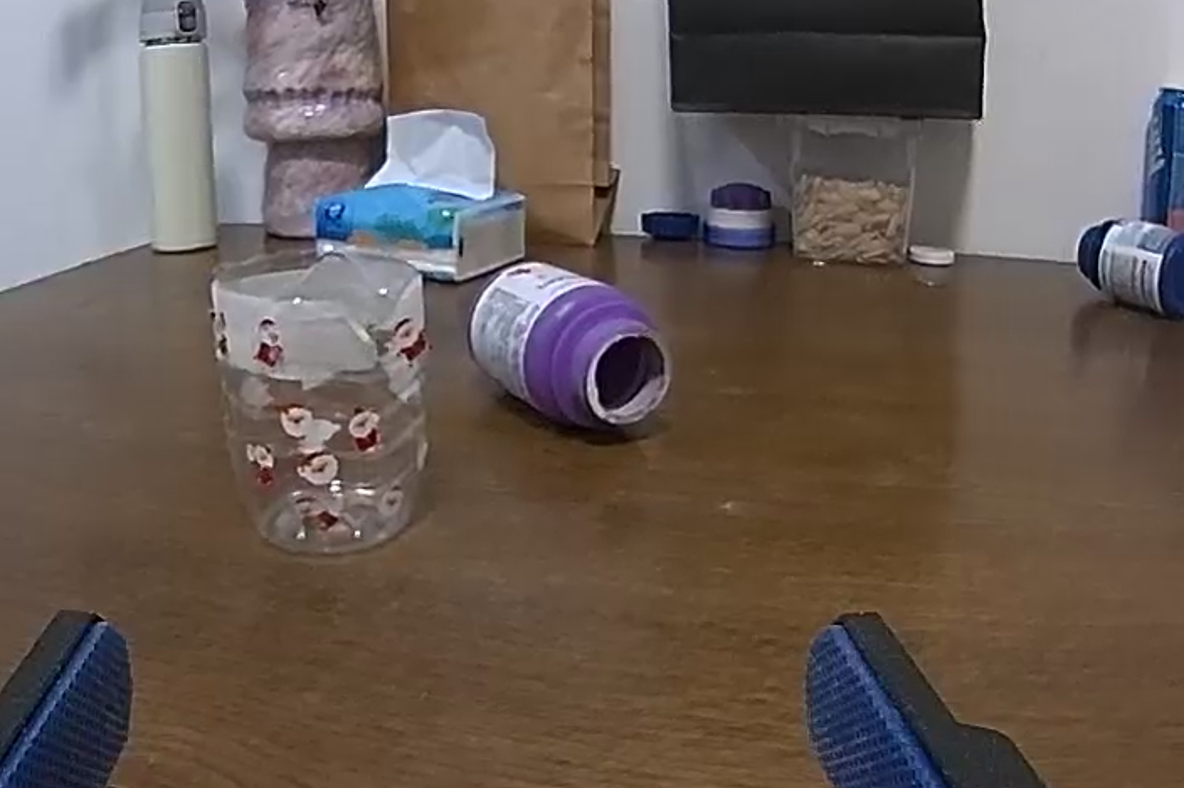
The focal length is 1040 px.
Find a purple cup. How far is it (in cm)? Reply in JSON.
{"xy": [570, 351], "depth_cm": 42.3}
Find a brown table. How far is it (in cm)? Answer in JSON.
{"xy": [653, 629], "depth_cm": 29.0}
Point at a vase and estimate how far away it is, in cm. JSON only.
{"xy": [315, 125], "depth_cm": 90.9}
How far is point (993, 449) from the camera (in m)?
0.410
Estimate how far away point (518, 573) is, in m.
0.326
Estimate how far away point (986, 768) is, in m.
0.078
